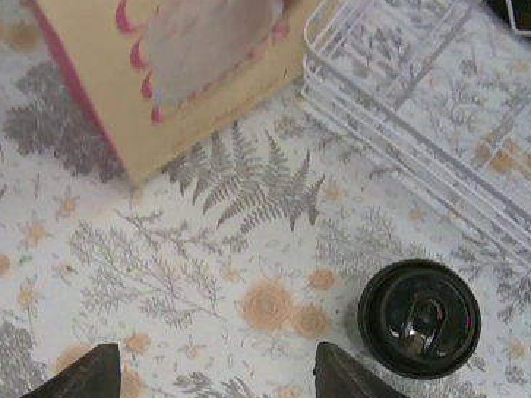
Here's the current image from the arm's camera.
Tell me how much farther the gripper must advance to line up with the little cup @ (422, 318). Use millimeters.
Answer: 164 mm
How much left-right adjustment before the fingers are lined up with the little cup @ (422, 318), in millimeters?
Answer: 144 mm right
